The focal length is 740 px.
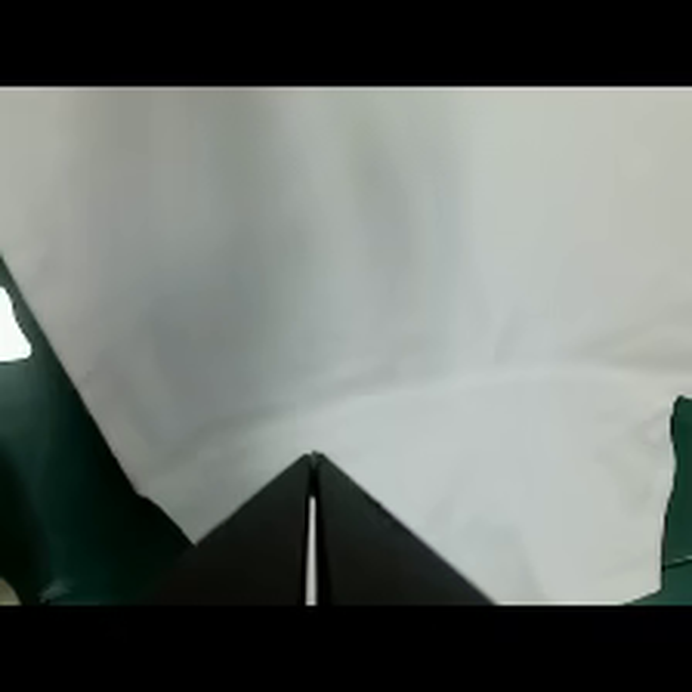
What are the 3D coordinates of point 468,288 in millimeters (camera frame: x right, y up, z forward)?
(52, 25, 265)

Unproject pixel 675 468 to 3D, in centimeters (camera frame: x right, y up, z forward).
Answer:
(15.7, -4.9, 33.1)

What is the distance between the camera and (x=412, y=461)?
11.21 inches

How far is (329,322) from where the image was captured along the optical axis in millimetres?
252

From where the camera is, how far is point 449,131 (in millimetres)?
242

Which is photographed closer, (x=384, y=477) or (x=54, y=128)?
(x=54, y=128)

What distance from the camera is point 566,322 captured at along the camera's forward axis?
284mm

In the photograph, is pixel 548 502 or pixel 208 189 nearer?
pixel 208 189

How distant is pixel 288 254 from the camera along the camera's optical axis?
0.239 m

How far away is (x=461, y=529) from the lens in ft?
1.002

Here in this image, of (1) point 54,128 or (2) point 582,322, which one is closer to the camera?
(1) point 54,128

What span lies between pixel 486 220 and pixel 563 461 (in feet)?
0.372

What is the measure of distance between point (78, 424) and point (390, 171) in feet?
0.425

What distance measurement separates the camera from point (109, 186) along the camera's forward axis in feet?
0.704

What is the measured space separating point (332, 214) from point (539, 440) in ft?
0.432

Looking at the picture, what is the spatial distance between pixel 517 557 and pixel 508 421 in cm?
6.9

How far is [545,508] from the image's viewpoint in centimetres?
31.6

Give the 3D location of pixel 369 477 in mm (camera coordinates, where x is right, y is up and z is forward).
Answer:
(18, -45, 281)

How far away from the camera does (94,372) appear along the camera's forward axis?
9.18 inches

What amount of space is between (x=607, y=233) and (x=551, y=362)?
53mm

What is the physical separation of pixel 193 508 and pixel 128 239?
0.322ft
